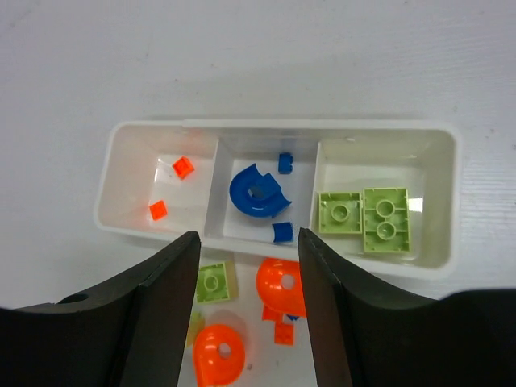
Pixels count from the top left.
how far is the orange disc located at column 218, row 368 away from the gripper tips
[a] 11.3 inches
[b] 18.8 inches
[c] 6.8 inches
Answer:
c
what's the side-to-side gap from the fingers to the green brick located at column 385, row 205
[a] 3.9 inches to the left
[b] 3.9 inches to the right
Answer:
b
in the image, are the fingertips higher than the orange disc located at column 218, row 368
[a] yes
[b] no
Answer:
a
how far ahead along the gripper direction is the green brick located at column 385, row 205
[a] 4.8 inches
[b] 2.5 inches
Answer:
b
